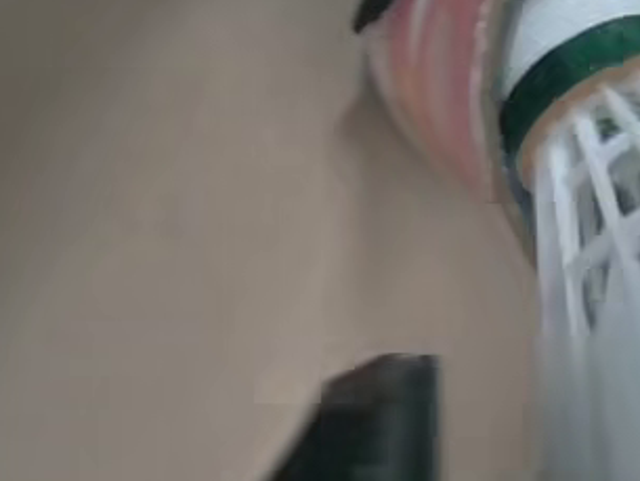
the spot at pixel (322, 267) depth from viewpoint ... 193 mm
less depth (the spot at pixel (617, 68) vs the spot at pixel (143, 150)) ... the spot at pixel (617, 68)
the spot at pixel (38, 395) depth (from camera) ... 161 mm
